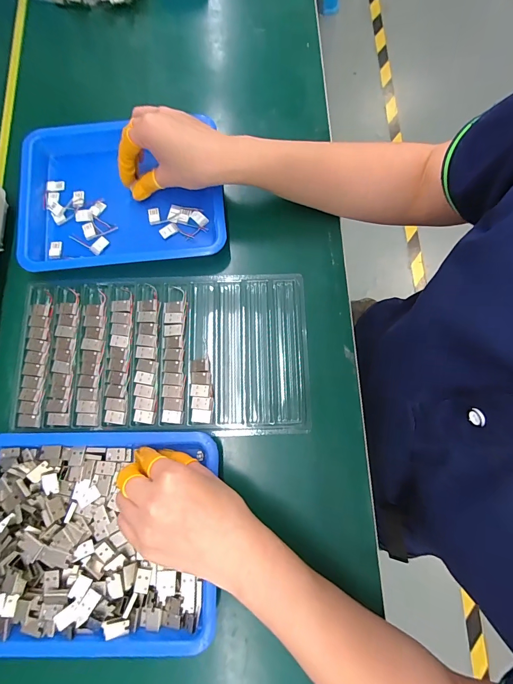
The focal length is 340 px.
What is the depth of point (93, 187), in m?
0.36
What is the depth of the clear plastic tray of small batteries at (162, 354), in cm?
34.7
